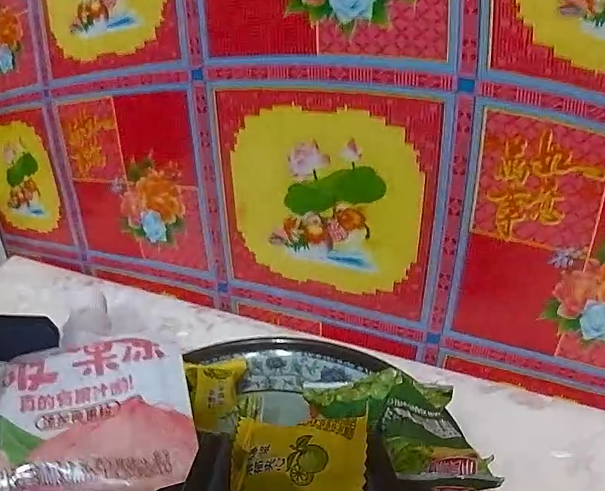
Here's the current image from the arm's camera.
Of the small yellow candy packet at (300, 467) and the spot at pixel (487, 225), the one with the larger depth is the spot at pixel (487, 225).
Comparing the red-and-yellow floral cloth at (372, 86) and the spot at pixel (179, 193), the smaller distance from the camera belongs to the red-and-yellow floral cloth at (372, 86).
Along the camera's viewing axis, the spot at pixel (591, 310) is 21.1 cm out.
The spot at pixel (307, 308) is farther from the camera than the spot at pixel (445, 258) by 5.5 cm.
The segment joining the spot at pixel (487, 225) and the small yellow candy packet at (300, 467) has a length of 16.6 cm.
